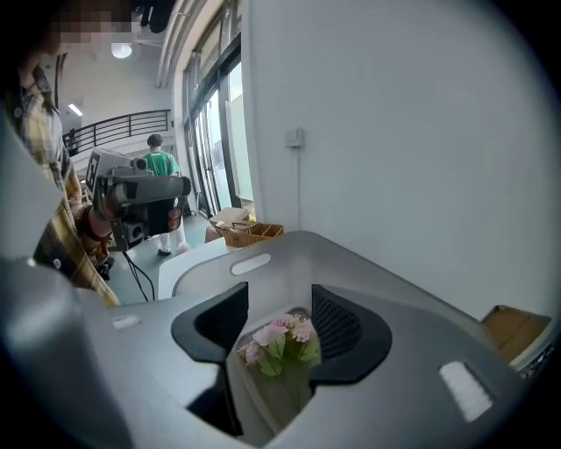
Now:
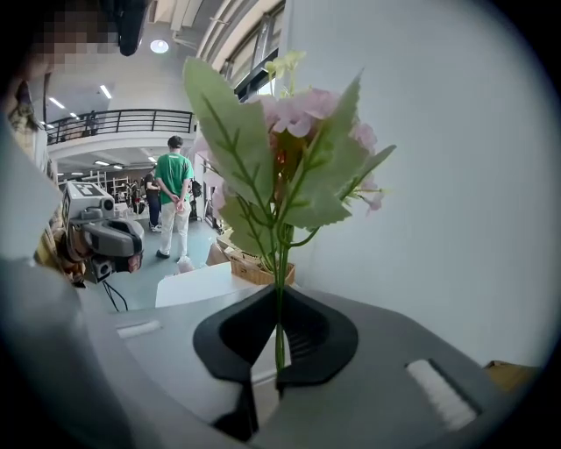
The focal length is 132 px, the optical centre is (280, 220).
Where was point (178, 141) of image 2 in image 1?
[158, 139]
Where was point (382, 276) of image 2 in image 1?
[366, 222]
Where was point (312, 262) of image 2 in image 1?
[300, 223]
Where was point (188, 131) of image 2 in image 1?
[165, 128]
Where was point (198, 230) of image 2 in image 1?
[193, 223]
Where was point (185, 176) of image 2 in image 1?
[170, 171]
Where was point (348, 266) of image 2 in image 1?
[333, 218]
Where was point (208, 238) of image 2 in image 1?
[205, 229]
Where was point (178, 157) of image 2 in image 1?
[160, 154]
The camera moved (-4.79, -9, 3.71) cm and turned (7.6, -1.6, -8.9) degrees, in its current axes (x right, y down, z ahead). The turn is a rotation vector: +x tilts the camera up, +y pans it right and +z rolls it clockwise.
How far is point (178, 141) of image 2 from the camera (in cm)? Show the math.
Match in image 1: (158, 139)
Lens distortion: too large to triangulate
Depth by eye ≈ 138.7 cm
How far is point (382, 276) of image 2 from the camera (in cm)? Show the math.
Match in image 1: (366, 222)
Lens distortion: too large to triangulate
Depth by eye ≈ 40.0 cm
